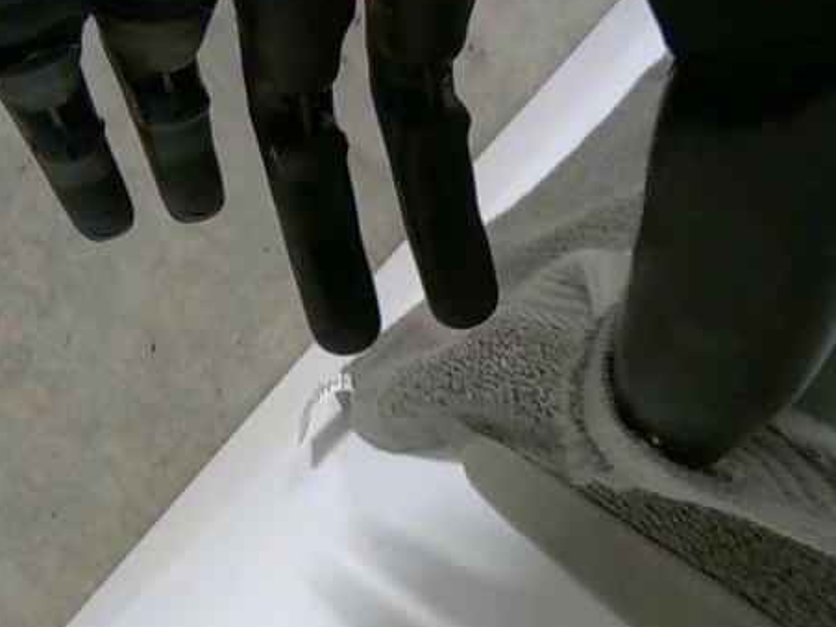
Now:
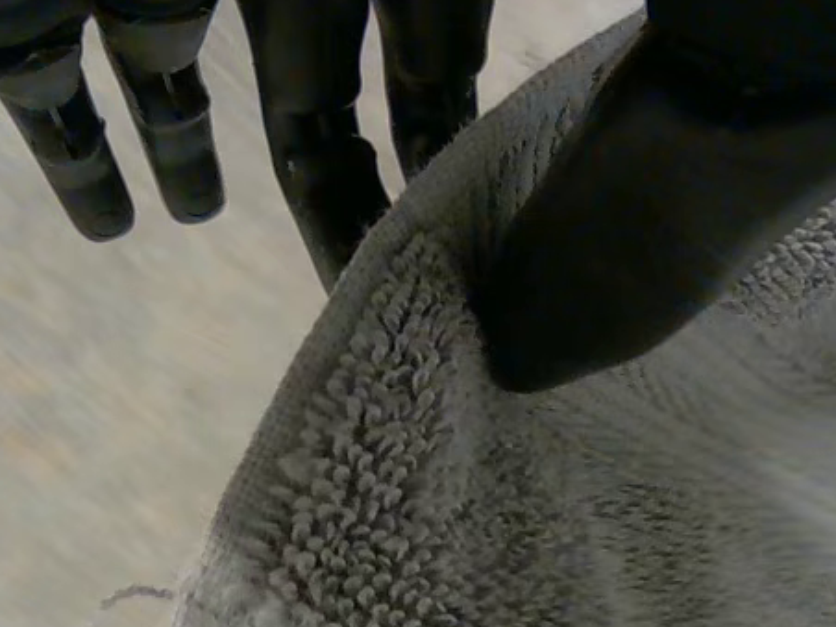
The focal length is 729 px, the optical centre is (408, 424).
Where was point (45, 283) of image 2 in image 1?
[24, 245]
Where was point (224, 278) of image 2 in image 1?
[184, 246]
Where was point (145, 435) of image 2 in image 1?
[110, 382]
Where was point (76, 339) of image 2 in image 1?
[51, 295]
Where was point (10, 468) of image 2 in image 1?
out of view
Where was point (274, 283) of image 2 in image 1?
[229, 252]
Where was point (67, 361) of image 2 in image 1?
[42, 314]
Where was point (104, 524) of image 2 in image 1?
[73, 458]
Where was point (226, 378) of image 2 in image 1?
[184, 334]
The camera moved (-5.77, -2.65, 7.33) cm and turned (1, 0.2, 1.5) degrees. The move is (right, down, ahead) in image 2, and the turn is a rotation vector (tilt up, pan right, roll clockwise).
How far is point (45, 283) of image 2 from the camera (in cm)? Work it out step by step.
Same point in image 1: (24, 245)
Lens distortion: small
Corrected for the turn = (24, 245) rotated by (-1, -0.2, -1.5) degrees = (18, 268)
Parallax in x = 18 - 45 = -27 px
Pixels from centre = 18 - 408 = -390 px
Depth = (focal length * move right - pixels from centre * move ahead) / parallax = (729 * (-5.77) - (-390) * 7.33) / (-27) = (-4206.33 - (-2858.7)) / (-27) = -1347.63 / (-27) = 49.9 cm
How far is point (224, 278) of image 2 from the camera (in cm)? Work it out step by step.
Same point in image 1: (184, 246)
Lens distortion: small
Corrected for the turn = (184, 246) rotated by (-1, -0.2, -1.5) degrees = (178, 265)
Parallax in x = 178 - 224 = -46 px
Pixels from centre = 178 - 408 = -230 px
Depth = (focal length * move right - pixels from centre * move ahead) / parallax = (729 * (-5.77) - (-230) * 7.33) / (-46) = (-4206.33 - (-1685.9)) / (-46) = -2520.43 / (-46) = 54.8 cm
